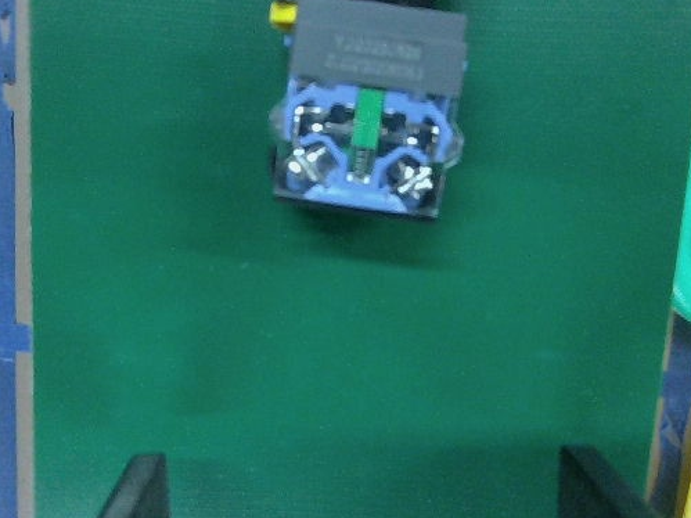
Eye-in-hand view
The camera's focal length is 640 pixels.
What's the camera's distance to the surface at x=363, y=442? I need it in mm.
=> about 157 millimetres
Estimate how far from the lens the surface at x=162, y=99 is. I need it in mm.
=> about 140 millimetres
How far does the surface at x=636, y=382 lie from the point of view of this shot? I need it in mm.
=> about 155 millimetres
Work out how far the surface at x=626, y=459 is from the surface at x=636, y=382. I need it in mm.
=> about 19 millimetres
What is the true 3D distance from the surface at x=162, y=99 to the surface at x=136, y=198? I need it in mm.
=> about 23 millimetres
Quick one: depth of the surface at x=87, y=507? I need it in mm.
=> about 157 millimetres
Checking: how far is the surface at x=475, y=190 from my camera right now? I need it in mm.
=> about 146 millimetres
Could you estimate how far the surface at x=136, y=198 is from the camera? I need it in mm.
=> about 143 millimetres
